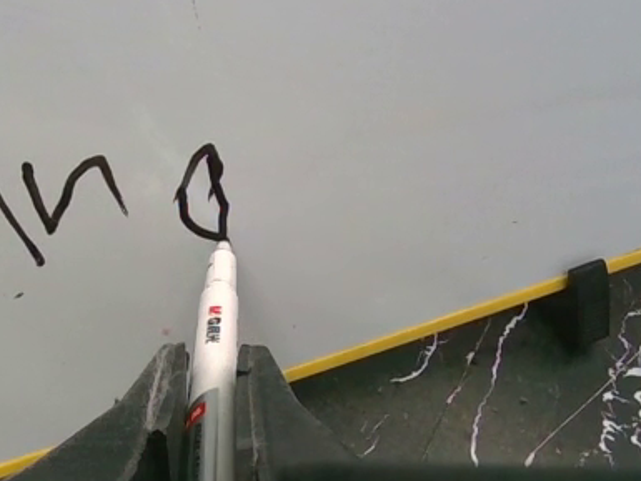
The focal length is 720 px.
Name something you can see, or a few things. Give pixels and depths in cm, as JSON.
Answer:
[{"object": "unfinished letter", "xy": [203, 195], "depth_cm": 20.0}, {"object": "silver marker", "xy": [212, 370], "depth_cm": 13.5}]

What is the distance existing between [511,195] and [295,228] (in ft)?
0.228

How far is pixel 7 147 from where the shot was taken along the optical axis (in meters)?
0.175

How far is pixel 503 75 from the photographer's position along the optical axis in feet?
0.683

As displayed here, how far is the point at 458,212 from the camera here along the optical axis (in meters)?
0.229

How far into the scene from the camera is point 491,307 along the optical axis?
25.5 cm

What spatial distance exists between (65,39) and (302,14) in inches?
2.26

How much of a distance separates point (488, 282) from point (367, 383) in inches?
2.30

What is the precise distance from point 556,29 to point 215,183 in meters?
0.103

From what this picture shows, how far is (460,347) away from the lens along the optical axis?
0.905 feet

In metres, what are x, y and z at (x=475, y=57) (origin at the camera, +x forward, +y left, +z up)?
(0.203, -0.041, 0.049)

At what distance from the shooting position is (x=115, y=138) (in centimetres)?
18.2

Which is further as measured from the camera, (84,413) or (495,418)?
(495,418)

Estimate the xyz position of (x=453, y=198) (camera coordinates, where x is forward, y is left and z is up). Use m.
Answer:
(0.226, -0.040, 0.012)

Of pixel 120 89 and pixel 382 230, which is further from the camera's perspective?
pixel 382 230

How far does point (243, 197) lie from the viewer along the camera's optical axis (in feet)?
0.669

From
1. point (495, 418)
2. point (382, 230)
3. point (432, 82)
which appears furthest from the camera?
point (495, 418)

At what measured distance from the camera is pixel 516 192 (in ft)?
0.759
